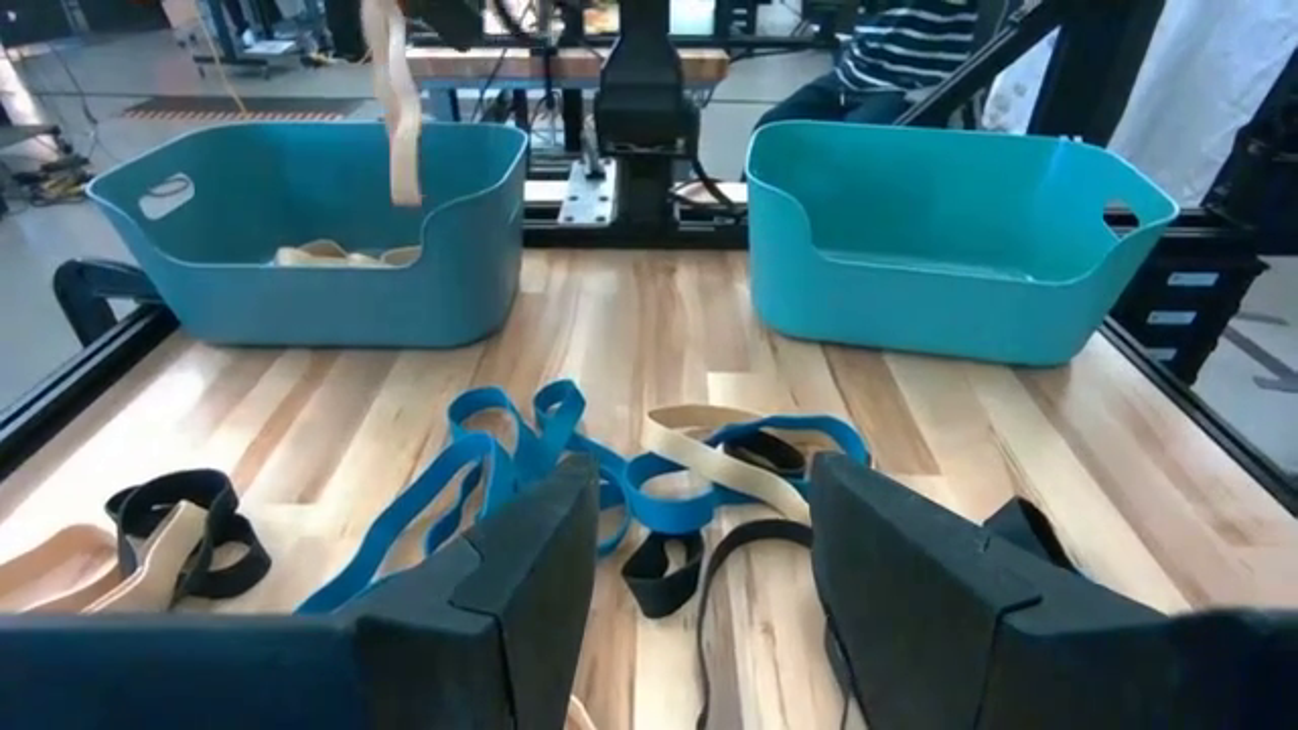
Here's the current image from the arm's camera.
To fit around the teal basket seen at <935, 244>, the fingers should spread 24.9 cm.
